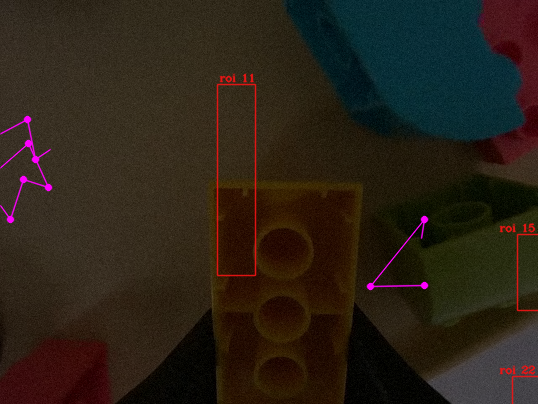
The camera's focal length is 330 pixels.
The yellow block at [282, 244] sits 79 mm from the camera.
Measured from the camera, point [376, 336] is 72 mm away.
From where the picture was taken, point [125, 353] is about 107 mm away.
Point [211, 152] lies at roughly 93 mm from the camera.
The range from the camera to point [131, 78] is 89 mm.
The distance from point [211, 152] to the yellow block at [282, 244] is 34 mm.
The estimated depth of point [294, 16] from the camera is 80 mm.
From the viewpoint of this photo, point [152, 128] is 92 mm away.
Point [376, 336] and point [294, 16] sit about 78 mm from each other.
